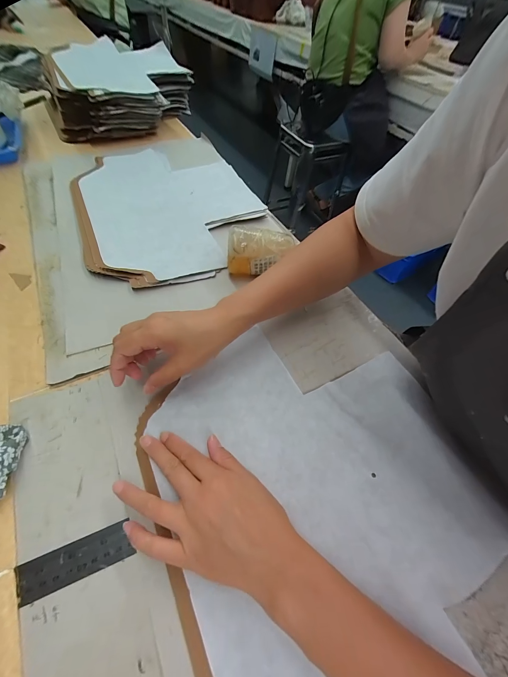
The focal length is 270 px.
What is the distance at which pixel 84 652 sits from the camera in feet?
0.620

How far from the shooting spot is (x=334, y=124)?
1.177 m

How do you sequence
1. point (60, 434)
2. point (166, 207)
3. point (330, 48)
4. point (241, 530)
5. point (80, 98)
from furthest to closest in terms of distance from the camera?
point (330, 48)
point (80, 98)
point (166, 207)
point (60, 434)
point (241, 530)

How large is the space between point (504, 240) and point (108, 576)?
39.2 cm

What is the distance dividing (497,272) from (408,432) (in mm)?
183

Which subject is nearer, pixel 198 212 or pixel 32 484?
pixel 32 484

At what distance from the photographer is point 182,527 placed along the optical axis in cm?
20.8

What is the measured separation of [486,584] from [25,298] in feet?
1.956

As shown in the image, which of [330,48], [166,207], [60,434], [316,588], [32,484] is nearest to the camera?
[316,588]

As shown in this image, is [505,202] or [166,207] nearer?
[505,202]

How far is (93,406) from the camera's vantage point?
29.1cm

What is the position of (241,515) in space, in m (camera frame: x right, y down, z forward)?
(-0.011, 0.141, 0.210)

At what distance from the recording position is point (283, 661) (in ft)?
0.633

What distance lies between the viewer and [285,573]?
187 millimetres

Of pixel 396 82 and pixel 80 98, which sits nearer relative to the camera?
pixel 80 98

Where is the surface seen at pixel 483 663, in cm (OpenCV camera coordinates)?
(17.2, 24.6, 20.6)

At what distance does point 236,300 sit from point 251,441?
152 millimetres

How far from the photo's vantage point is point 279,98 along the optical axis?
1.559 meters

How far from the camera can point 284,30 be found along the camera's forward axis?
1.517 metres

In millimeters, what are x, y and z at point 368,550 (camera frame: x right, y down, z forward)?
(99, 187, 238)

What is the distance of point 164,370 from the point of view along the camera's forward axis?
267mm

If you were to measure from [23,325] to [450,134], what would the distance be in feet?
1.582

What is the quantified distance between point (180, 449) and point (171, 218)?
39.4cm
